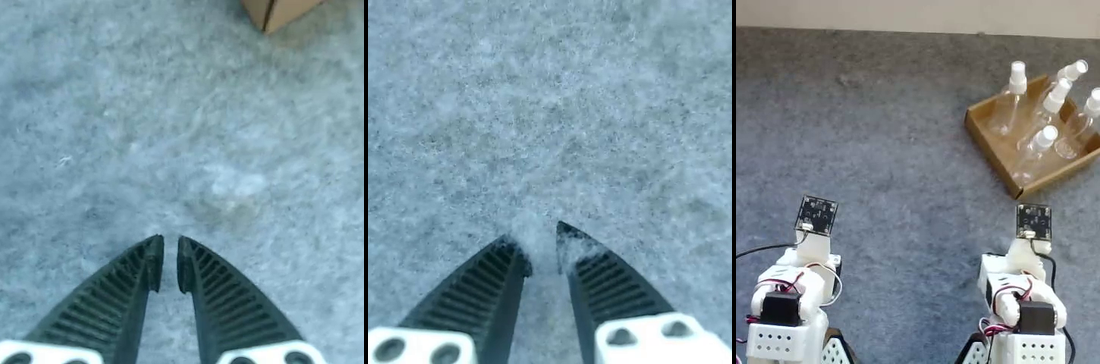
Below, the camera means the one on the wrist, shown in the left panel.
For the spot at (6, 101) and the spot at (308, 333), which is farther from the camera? the spot at (6, 101)
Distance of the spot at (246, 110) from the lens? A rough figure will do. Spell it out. one hundred forty-five millimetres
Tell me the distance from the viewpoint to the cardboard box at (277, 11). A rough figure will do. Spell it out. one hundred thirty-six millimetres
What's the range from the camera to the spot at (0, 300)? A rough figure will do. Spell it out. one hundred forty-three millimetres
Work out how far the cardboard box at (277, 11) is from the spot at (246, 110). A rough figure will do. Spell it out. forty millimetres
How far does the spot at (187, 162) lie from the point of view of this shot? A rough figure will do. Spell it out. one hundred forty-five millimetres
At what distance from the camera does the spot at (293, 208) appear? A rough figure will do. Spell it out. one hundred thirty-eight millimetres
